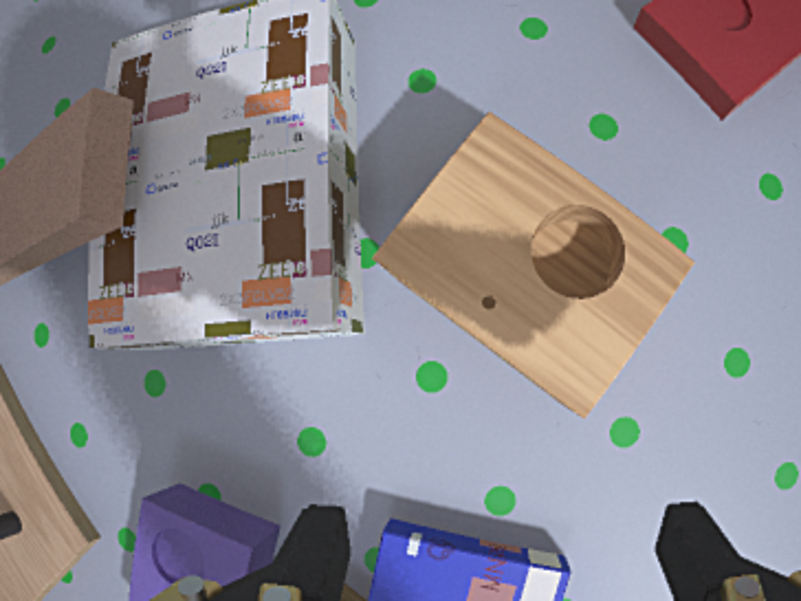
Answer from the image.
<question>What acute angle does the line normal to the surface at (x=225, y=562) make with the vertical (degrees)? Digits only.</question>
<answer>0</answer>
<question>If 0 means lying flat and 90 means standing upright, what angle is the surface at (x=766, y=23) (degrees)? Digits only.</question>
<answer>0</answer>
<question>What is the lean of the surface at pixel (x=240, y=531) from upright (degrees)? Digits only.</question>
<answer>1</answer>
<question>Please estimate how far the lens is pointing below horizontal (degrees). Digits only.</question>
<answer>79</answer>
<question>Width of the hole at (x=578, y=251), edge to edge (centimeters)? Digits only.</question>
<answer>3.0</answer>
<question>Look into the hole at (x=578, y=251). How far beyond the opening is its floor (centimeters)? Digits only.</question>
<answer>2.2</answer>
